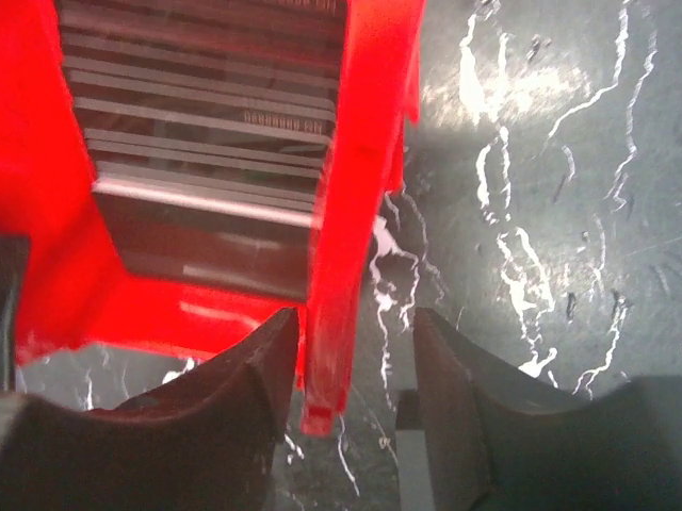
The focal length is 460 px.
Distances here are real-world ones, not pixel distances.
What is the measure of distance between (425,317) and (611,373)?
14.7 centimetres

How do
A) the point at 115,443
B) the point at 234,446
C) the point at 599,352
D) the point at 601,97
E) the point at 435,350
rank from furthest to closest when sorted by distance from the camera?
the point at 599,352 → the point at 601,97 → the point at 435,350 → the point at 234,446 → the point at 115,443

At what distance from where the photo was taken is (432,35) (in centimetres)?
20.1

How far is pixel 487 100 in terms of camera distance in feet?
0.664

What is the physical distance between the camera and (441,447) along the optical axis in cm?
9.6

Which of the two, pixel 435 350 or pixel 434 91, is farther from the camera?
pixel 434 91

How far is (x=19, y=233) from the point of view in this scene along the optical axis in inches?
5.81

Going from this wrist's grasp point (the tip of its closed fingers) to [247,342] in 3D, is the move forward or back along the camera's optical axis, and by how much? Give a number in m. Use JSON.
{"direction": "back", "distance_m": 0.038}

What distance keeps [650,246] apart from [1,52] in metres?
0.249

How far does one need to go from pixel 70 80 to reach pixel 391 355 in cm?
17.9

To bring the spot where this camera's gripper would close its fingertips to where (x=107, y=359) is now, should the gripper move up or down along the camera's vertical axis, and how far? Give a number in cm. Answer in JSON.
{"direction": "down", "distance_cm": 4.0}

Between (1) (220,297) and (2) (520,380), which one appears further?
(1) (220,297)

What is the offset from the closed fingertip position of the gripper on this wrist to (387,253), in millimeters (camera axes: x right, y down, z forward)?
(18, -21, 78)

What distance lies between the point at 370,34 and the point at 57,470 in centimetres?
6.9

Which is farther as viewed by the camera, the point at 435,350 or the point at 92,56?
the point at 92,56

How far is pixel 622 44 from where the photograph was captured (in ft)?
0.614

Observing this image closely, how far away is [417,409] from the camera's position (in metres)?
0.235

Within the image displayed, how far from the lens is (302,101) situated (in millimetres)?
143

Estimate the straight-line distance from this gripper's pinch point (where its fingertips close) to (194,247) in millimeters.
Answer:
73

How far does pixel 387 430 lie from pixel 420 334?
0.142m

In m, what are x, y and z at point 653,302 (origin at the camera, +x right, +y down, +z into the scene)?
(0.146, 0.022, 0.208)

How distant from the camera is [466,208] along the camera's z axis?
215mm

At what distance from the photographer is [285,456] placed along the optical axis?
0.265m

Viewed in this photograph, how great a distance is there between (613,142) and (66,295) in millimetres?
229

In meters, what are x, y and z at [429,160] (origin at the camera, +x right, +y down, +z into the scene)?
(0.041, -0.044, 0.213)

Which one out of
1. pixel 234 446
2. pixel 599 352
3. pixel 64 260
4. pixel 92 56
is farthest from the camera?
pixel 599 352

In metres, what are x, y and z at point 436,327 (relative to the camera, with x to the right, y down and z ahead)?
(0.024, 0.018, 0.117)
